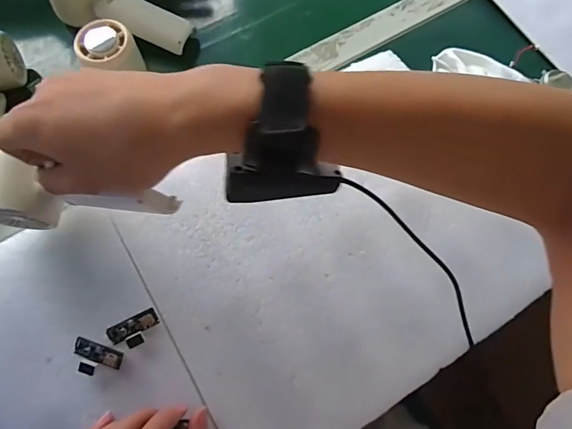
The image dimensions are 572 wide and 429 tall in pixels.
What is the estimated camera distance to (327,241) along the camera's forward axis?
13.82 inches

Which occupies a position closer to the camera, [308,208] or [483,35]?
[308,208]

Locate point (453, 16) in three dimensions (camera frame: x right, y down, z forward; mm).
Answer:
(203, -240, 497)

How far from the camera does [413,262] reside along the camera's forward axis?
1.127 feet

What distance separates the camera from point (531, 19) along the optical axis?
0.487 meters

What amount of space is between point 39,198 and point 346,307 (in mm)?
252

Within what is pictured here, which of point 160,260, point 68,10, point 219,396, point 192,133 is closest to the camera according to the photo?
point 192,133

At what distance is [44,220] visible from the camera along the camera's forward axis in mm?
318

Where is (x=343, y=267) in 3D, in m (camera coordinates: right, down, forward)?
(0.048, 0.044, 0.344)

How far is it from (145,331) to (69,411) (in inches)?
2.96

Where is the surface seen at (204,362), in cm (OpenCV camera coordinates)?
(-6.3, 11.4, 31.5)

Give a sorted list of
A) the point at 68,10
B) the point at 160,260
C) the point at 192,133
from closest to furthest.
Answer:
the point at 192,133 → the point at 160,260 → the point at 68,10

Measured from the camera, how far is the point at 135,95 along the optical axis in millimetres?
203

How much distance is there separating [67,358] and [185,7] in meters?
0.515

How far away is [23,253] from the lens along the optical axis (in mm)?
343

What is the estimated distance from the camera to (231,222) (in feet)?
1.169

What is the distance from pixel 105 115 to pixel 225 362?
204 mm

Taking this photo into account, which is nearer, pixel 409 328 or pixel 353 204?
pixel 409 328

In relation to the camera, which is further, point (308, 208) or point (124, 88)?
point (308, 208)

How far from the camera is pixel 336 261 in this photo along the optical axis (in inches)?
13.61

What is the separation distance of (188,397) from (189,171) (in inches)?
7.39

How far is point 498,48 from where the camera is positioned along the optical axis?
47.4 cm

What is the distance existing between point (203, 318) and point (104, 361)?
0.253 feet
